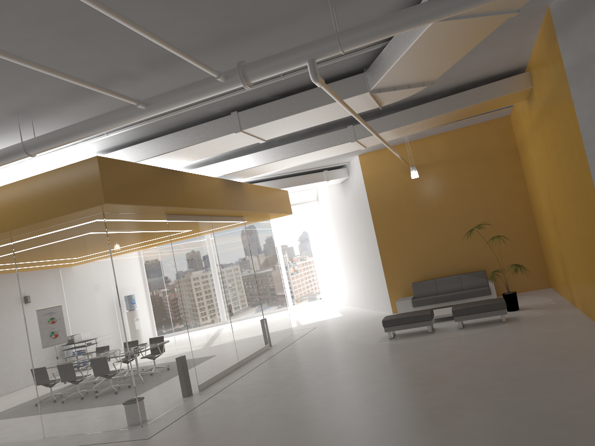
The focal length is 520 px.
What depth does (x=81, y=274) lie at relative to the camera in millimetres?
8018

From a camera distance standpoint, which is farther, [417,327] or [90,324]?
[417,327]

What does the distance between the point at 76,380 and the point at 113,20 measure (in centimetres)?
569

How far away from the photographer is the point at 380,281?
575 inches

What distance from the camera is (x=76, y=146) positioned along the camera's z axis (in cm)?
825

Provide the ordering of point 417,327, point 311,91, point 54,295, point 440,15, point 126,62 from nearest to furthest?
point 440,15, point 126,62, point 311,91, point 54,295, point 417,327

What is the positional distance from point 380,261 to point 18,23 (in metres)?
11.2

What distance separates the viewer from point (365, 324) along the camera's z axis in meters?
13.3

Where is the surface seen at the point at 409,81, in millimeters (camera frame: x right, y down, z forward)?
(1572, -1997, 7243)

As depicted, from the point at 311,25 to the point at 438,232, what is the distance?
9.10 meters

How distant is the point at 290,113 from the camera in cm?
774

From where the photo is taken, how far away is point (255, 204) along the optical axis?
40.5 ft

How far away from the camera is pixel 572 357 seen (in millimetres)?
6713

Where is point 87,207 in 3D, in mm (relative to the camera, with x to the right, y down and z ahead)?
(-2991, -228, 7337)

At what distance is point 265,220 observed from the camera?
554 inches

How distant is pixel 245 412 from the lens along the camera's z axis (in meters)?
7.34

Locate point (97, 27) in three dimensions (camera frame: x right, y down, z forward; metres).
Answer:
(-1.89, -1.85, 4.87)

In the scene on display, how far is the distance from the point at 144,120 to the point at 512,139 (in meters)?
9.51

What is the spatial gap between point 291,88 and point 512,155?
7.81 metres

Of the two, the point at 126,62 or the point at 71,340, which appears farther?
the point at 71,340

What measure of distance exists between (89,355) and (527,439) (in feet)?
20.5

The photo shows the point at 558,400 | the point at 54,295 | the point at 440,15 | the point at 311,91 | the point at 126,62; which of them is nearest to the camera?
the point at 440,15

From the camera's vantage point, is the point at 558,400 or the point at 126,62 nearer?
the point at 558,400
